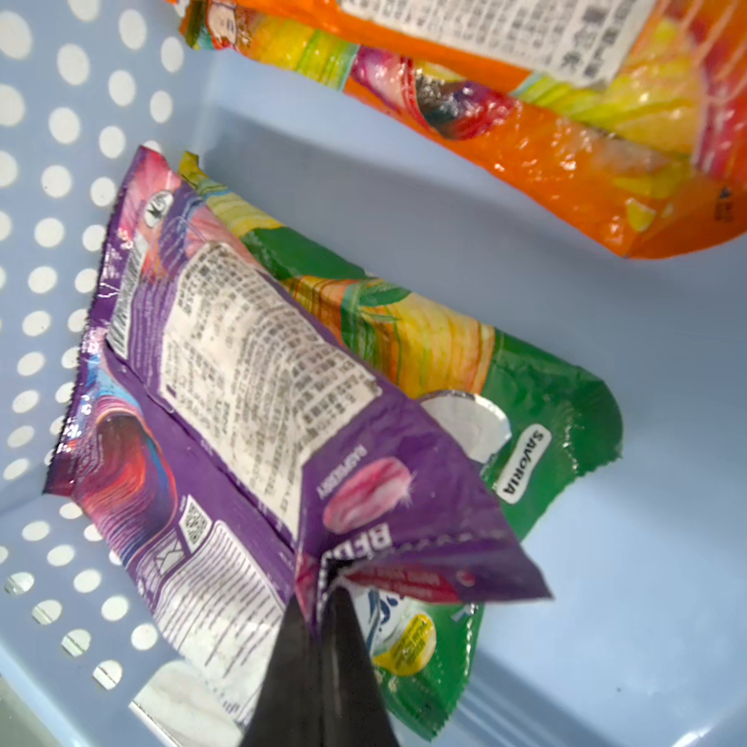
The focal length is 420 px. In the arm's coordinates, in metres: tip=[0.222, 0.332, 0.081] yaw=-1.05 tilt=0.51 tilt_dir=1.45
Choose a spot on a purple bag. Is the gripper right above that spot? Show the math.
Purple bag: at (229, 401)
Where the gripper would land: (392, 496)
Gap right in the image ≈ -0.031 m
Gap up in the image ≈ 0.041 m
Image right, in the arm's axes = (cos(yaw), sin(yaw)) = (cos(-1.05), sin(-1.05)) = (0.498, -0.867)
Image up, in the arm's axes = (-sin(yaw), cos(yaw)) = (0.867, 0.498)
Move = gap right · image right + gap up · image up = -0.031 · (0.498, -0.867) + 0.041 · (0.867, 0.498) = (0.020, 0.047) m
Goal = tip + move = (0.222, 0.332) + (0.020, 0.047) = (0.242, 0.379) m
Distance to move = √(0.020² + 0.047²) = 0.051 m
Lined up (within 0.02 m)? 0.051 ≥ 0.02, so no
